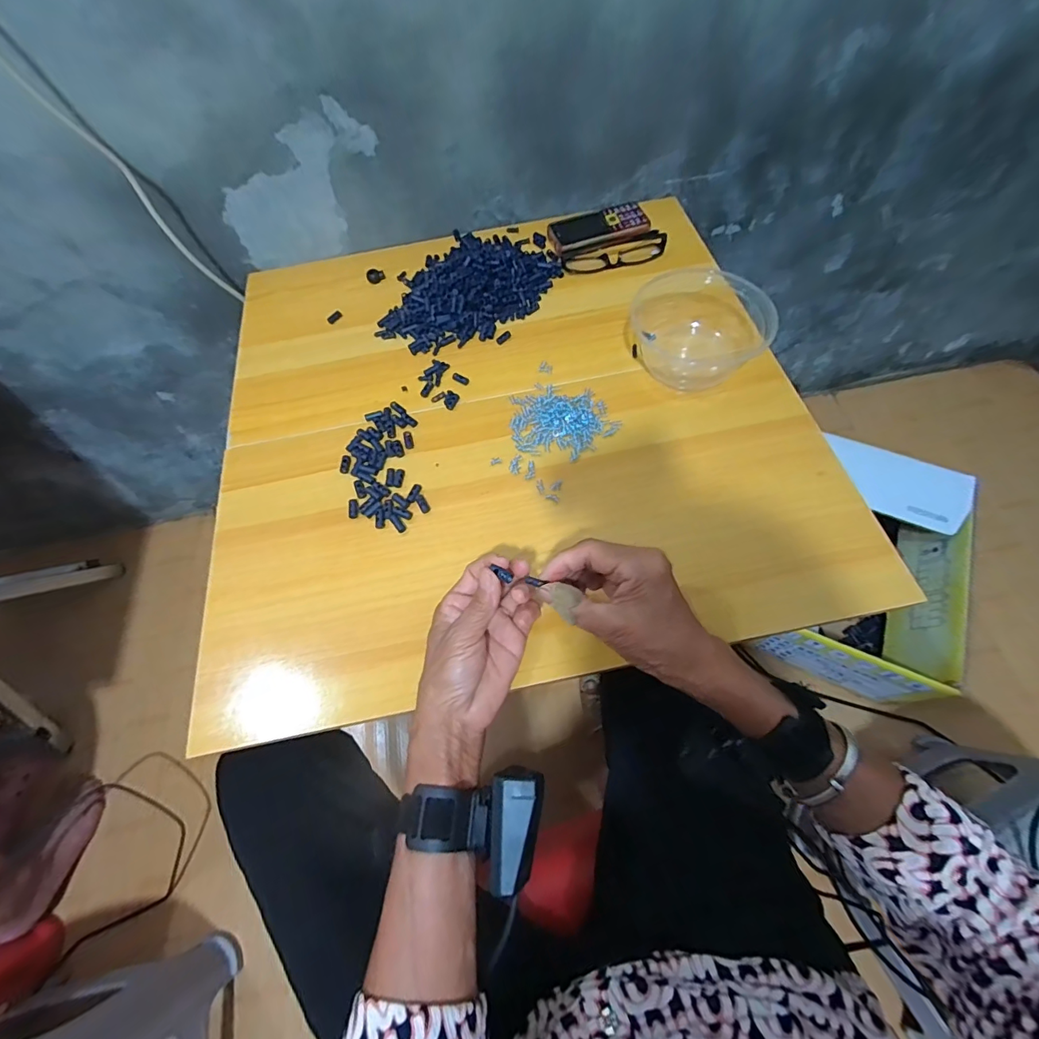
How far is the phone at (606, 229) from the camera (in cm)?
58.9
